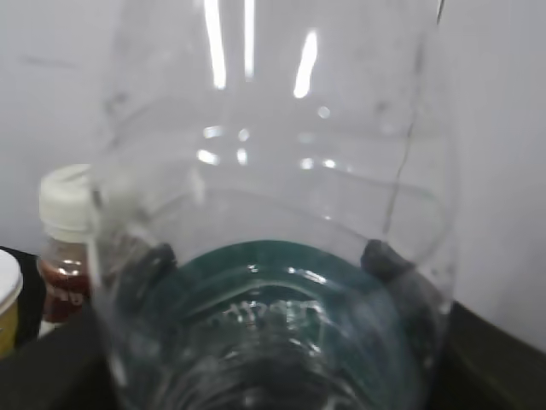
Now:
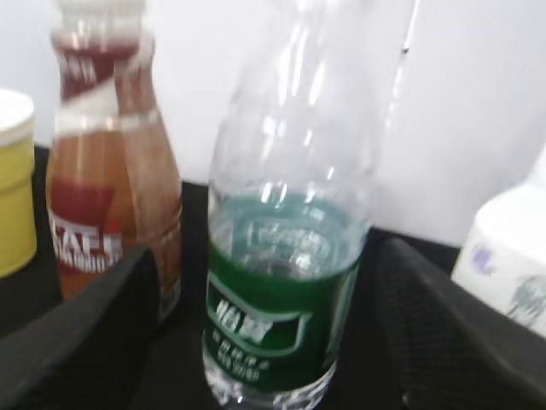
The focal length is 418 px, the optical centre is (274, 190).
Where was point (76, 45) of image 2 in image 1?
[65, 275]
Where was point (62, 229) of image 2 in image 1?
out of view
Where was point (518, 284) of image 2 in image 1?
out of view
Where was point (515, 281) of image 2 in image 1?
out of view
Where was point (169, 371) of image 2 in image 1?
out of view
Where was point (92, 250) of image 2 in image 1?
out of view
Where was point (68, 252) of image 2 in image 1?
out of view
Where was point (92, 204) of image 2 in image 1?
out of view
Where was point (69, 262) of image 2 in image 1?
out of view
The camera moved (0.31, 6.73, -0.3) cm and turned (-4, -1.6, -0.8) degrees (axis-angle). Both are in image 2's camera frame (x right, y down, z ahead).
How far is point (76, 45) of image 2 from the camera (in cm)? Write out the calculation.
In image 1: (65, 275)
Lens distortion: small
Without the rotation = (65, 275) rotated by (4, 1.6, 0.8) degrees = (81, 241)
Disparity in y = 241 − 45 = 196 px
Pixels from centre = 241 − 190 = 51 px
Depth = (focal length × move down − pixels from centre × move ahead) ÷ disparity = (418 × 6.73 − 51 × (-0.3)) ÷ 196 = (2813.14 − (-15.3)) ÷ 196 = 2828.44 ÷ 196 = 14.4 cm
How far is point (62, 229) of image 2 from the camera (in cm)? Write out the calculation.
In image 1: out of view, so can't triangulate
Depth ≈ 16.9 cm
